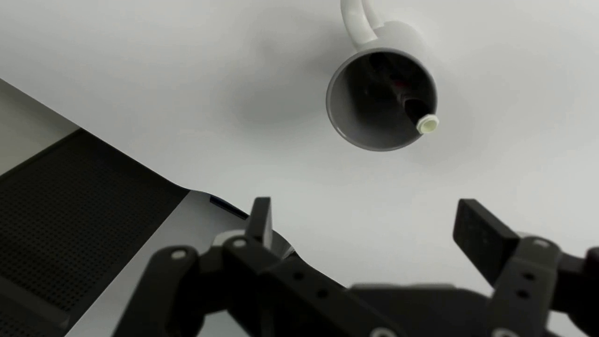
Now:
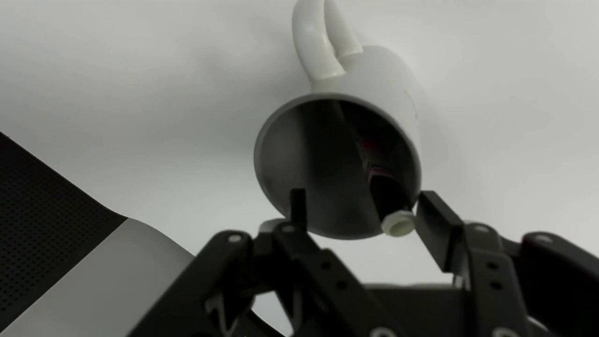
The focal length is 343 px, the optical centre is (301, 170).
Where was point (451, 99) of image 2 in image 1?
[451, 54]
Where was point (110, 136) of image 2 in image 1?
[184, 120]
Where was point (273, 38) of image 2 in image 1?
[314, 25]
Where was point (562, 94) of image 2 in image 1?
[531, 39]
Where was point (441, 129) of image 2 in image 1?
[446, 78]
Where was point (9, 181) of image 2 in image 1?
[82, 179]
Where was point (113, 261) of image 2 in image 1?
[174, 240]
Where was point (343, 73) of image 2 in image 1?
[377, 38]
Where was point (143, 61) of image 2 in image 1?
[212, 55]
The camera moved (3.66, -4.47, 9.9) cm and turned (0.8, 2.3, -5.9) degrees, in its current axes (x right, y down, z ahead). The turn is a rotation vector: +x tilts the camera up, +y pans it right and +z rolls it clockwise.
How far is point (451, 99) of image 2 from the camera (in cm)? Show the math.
Same point in image 1: (451, 54)
Lens distortion: small
With the camera's turn undone = (451, 54) rotated by (-0.8, -2.3, 5.9) degrees = (445, 76)
Shift in y = 76 − 99 = -23 px
Pixels from centre = 76 − 170 = -94 px
Depth = (focal length × move down − pixels from centre × move ahead) ÷ shift = (343 × (-4.47) − (-94) × 9.9) ÷ (-23) = (-1533.21 − (-930.6)) ÷ (-23) = -602.61 ÷ (-23) = 26.2 cm
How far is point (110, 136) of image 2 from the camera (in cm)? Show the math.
Same point in image 1: (184, 120)
Lens distortion: small
With the camera's turn undone = (184, 120) rotated by (-0.8, -2.3, 5.9) degrees = (174, 112)
Shift in x = 174 − 110 = 64 px
Pixels from centre = 174 − 301 = -127 px
Depth = (focal length × move right − pixels from centre × move ahead) ÷ shift = (343 × 3.66 − (-127) × 9.9) ÷ 64 = (1255.38 − (-1257.3)) ÷ 64 = 2512.68 ÷ 64 = 39.3 cm
